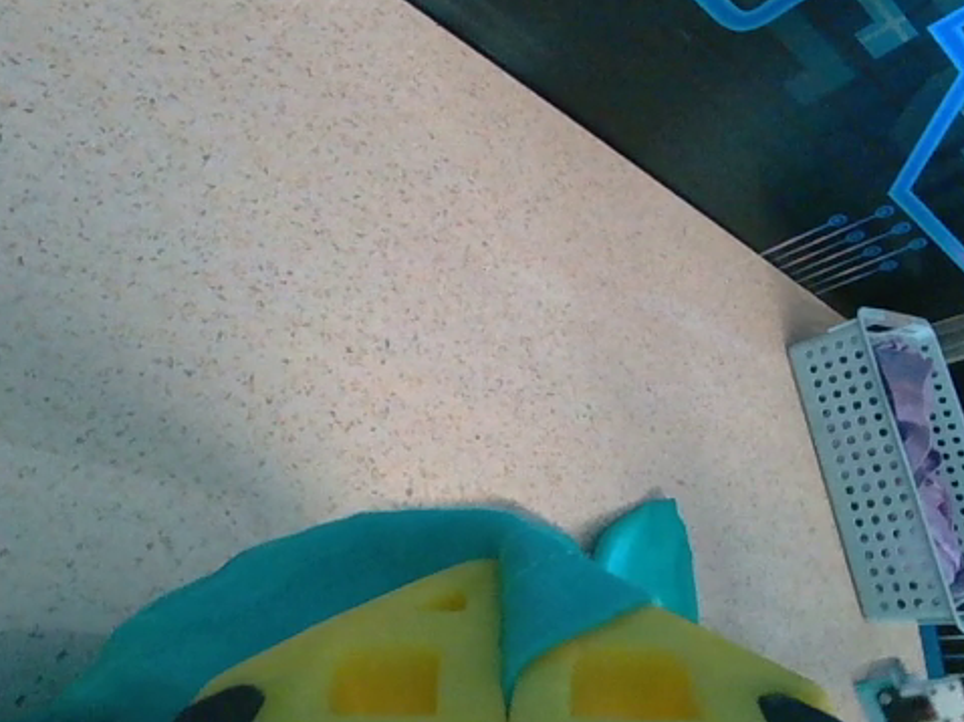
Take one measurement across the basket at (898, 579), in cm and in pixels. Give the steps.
Real size: about 27.3 cm
Opposite edges: (851, 322), (952, 624)
Size in the image = sqrt((952 - 851)^2 + (624 - 322)^2) = 318 px
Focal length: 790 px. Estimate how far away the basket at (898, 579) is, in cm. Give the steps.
Depth = focal length * real size / size in the image = 790 * 27.3 / 318 = 67.8 cm
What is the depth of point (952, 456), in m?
0.836
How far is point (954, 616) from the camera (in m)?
0.657
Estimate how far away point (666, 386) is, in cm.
62.3
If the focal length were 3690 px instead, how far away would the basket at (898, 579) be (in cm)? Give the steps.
Depth = focal length * real size / size in the image = 3690 * 27.3 / 318 = 316.8 cm
